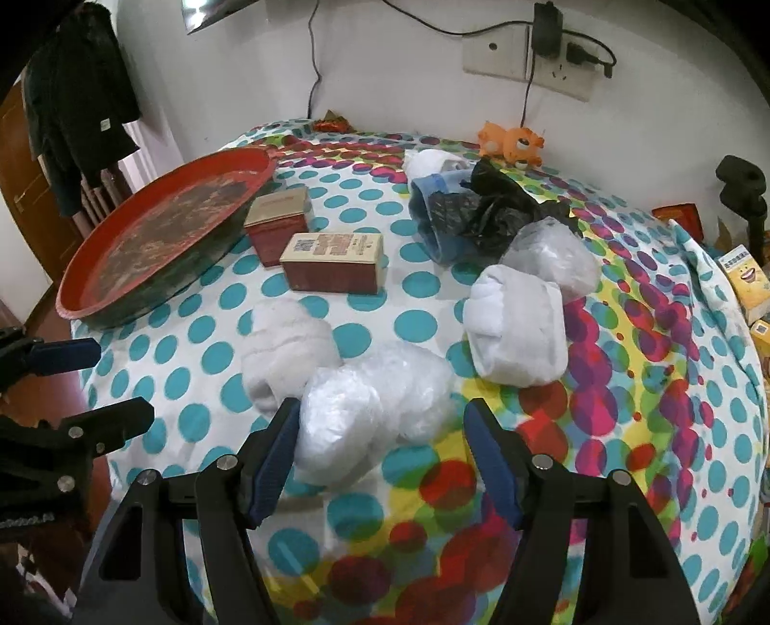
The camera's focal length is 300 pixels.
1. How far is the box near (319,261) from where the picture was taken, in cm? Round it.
17 cm
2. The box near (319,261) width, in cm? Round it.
4 cm
